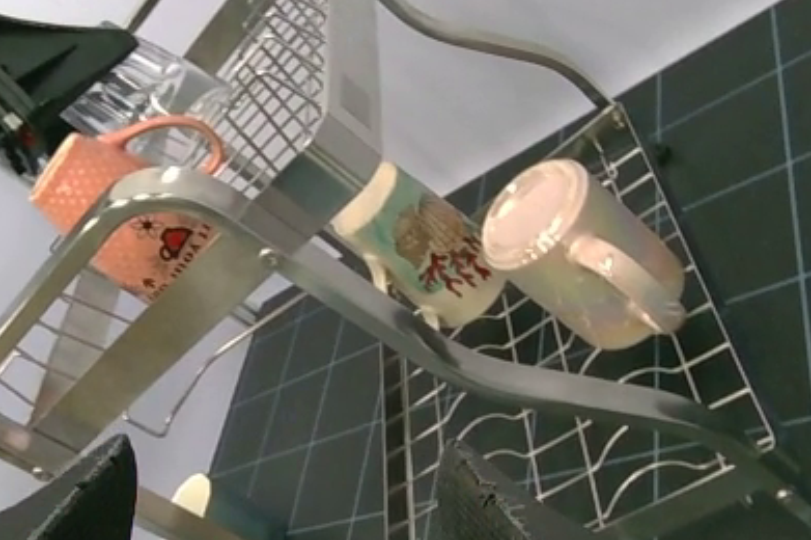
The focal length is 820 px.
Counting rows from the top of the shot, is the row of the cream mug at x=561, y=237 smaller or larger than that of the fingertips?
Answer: smaller
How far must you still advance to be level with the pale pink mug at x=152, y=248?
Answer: 22.9 cm
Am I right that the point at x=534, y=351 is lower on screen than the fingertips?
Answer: no
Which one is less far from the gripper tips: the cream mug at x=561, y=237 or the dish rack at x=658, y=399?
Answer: the dish rack
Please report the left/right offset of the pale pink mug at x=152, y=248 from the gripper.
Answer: 7.4 cm to the left
